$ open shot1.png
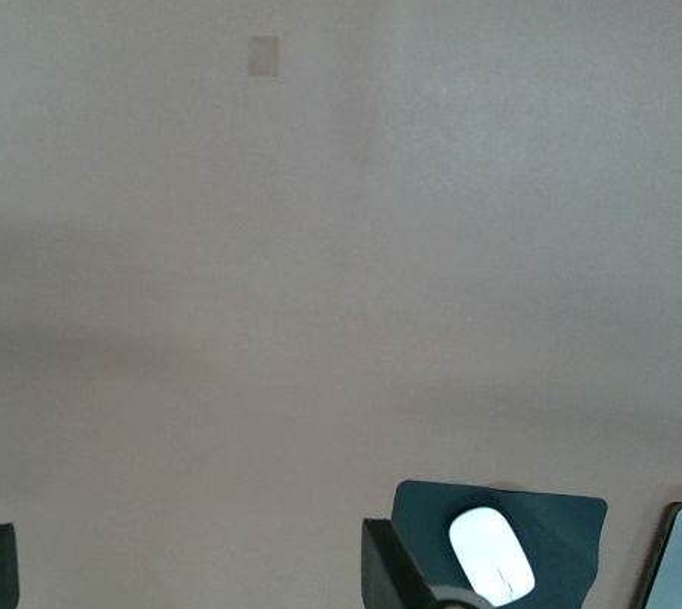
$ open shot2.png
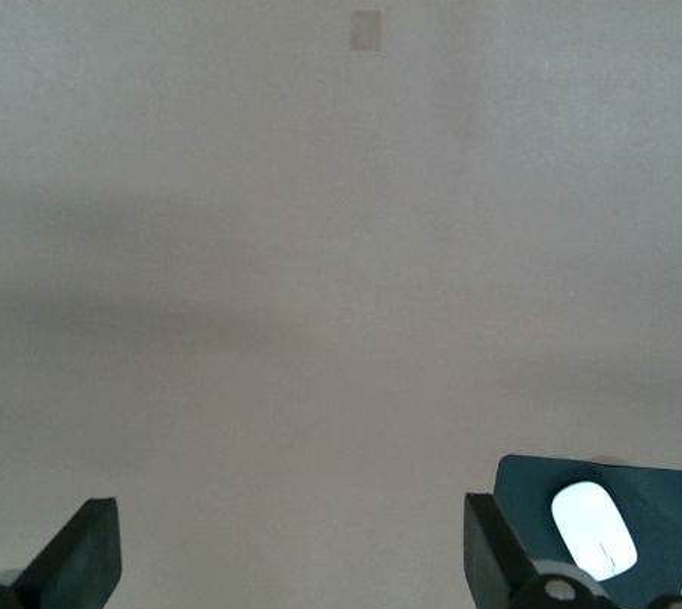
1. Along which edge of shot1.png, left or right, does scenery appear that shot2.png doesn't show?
Right
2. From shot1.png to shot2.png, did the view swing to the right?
No
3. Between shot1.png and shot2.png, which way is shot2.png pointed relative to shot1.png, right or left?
Left
